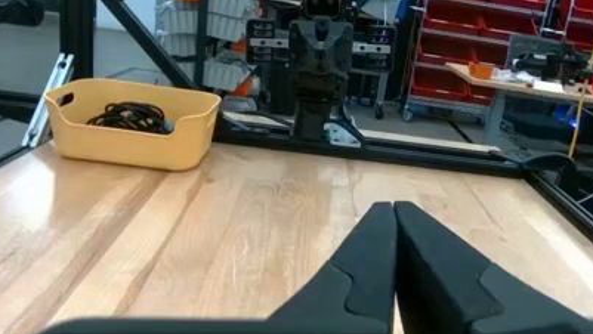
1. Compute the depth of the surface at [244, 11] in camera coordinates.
Approx. 100.0 inches
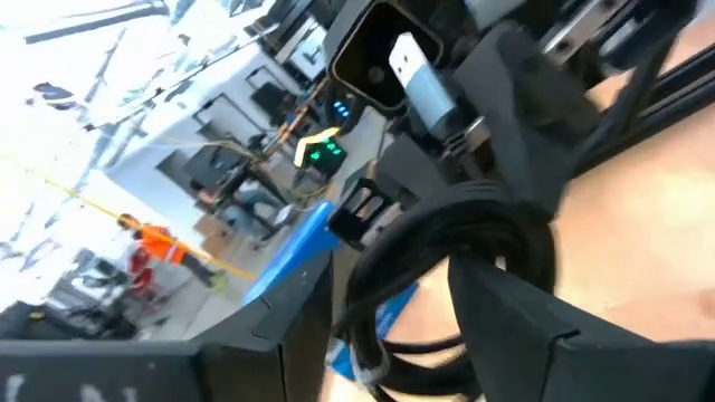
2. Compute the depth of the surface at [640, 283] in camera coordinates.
Approx. 12.1 inches
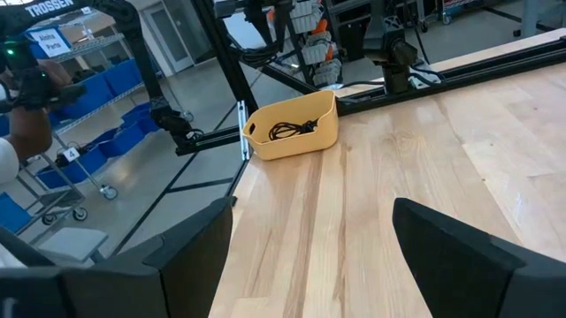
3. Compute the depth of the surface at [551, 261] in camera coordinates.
Approx. 2.4 inches
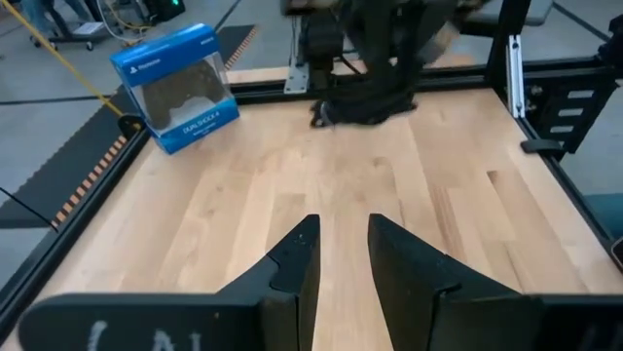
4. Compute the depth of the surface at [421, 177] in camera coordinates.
Approx. 19.3 inches
